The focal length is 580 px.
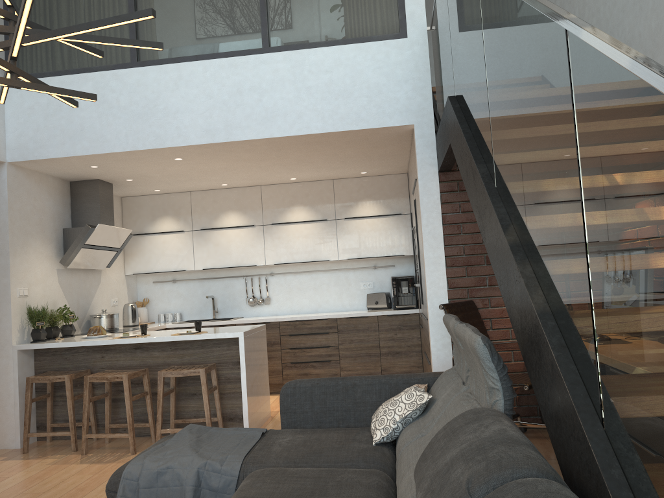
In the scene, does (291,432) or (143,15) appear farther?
(291,432)

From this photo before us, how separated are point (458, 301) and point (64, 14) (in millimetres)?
4117

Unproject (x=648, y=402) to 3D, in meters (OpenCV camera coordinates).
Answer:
(0.58, 0.28, 1.05)

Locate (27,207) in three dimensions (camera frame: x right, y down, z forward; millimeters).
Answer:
(-2721, -374, 5140)

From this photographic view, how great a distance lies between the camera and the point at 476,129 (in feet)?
9.12

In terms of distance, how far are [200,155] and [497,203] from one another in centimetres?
346

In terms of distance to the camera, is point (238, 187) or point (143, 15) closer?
point (143, 15)

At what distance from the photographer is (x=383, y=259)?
691 cm

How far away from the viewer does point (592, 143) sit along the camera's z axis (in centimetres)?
124

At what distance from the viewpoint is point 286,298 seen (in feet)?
23.0

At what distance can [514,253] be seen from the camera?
1941 millimetres

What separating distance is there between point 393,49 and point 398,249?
256cm

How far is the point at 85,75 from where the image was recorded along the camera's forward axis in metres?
4.86

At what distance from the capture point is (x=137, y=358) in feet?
16.1

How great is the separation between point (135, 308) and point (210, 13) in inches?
132

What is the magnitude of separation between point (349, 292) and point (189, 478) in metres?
4.49

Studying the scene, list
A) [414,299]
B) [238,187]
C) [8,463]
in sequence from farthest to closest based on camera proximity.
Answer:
[238,187] → [414,299] → [8,463]

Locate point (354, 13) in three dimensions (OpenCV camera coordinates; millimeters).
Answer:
(182, -1917, 4690)

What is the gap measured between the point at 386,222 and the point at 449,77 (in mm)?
2995

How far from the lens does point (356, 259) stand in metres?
6.75

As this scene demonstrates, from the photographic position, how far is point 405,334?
625 cm

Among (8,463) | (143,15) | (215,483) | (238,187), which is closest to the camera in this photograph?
(143,15)
